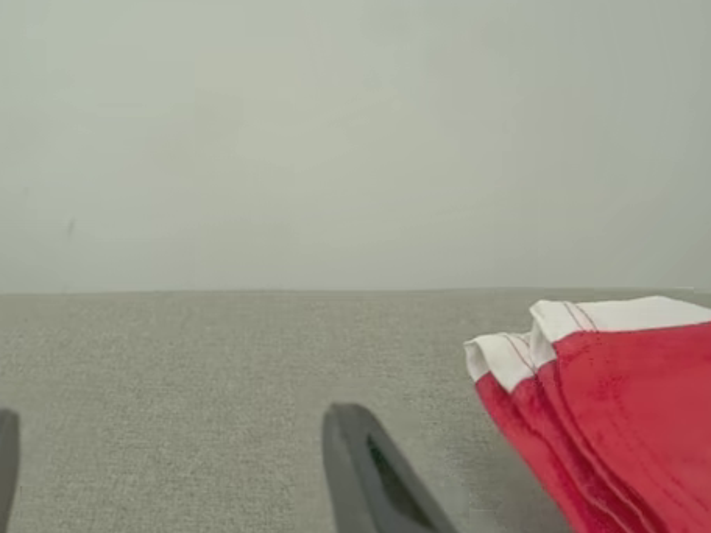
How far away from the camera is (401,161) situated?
2.146 feet

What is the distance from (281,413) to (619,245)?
1.398 feet

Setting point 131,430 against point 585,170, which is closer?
point 131,430

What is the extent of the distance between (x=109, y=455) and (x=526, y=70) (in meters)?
0.456

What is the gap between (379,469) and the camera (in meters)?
0.097

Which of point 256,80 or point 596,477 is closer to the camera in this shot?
point 596,477

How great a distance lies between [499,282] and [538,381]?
0.422 metres

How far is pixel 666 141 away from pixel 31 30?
494mm

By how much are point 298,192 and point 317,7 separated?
0.136 meters

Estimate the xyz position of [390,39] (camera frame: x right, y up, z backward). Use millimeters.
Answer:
(22, 165, -624)

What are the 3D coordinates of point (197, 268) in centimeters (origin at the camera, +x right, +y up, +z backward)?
(-13.7, 0.0, -66.7)

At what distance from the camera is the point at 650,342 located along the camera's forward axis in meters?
0.283

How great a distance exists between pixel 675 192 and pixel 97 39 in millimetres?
468

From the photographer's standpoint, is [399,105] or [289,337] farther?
[399,105]

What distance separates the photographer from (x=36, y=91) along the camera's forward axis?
1.980 feet

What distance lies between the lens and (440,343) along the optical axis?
1.449ft

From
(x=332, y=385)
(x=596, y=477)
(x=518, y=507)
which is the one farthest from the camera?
(x=332, y=385)

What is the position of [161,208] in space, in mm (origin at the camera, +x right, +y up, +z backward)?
(-162, 51, -646)

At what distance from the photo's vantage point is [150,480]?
0.301m

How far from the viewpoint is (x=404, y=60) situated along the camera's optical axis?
62.9 centimetres

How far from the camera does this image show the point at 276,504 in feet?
0.971

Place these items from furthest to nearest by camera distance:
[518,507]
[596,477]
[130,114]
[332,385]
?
[130,114]
[332,385]
[518,507]
[596,477]

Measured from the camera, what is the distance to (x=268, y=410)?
0.358m
